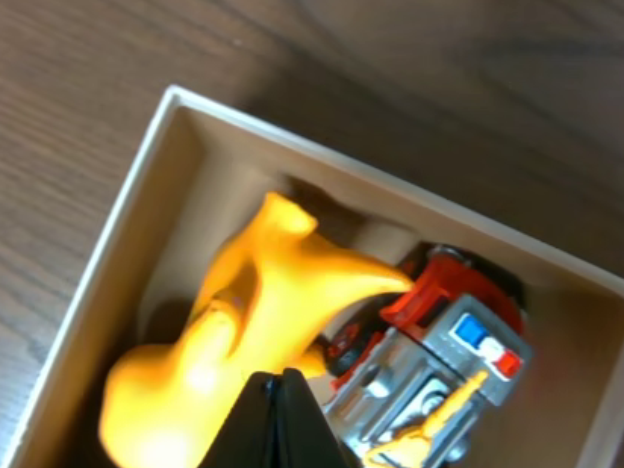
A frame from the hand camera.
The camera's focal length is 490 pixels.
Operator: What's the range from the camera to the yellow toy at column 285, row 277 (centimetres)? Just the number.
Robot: 19.4
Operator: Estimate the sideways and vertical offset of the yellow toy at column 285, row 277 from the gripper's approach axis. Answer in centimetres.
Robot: right: 0.5, then down: 2.7
